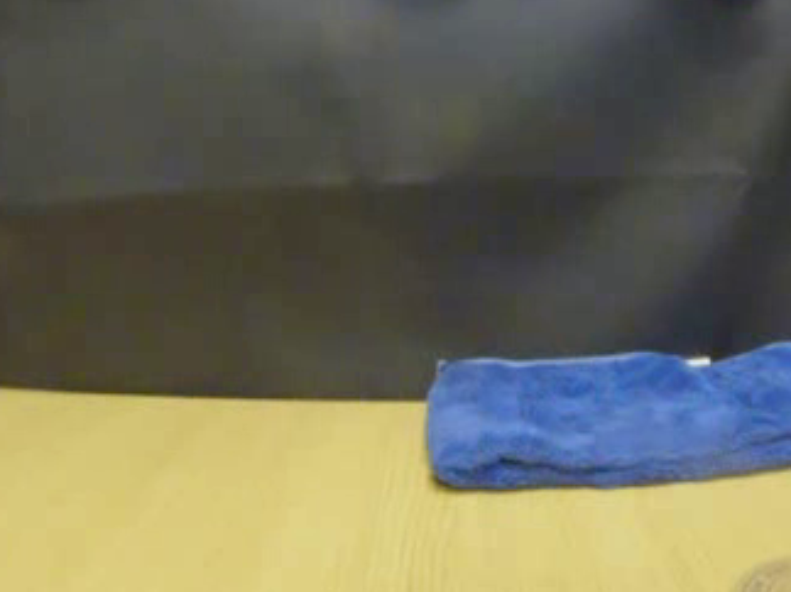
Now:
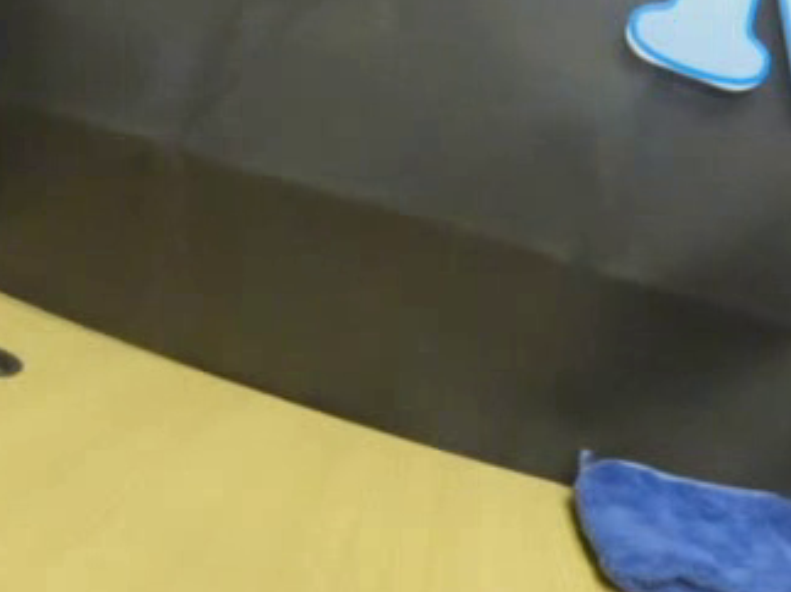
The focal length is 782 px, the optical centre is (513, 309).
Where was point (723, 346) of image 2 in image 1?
[540, 221]
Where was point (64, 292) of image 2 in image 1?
out of view
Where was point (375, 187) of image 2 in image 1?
[157, 178]
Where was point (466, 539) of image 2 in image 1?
[297, 476]
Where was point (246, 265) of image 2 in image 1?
[80, 285]
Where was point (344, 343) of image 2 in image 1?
[186, 328]
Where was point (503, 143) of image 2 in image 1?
[252, 100]
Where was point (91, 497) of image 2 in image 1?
out of view
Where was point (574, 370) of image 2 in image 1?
[401, 288]
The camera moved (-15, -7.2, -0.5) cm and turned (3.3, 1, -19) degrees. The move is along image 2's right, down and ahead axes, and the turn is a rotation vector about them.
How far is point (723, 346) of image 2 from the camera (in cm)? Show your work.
Same point in image 1: (540, 221)
Lens distortion: too large to triangulate
Depth by eye ≈ 65.6 cm
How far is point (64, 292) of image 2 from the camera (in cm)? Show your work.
Same point in image 1: out of view, so can't triangulate
Depth by eye ≈ 61.4 cm
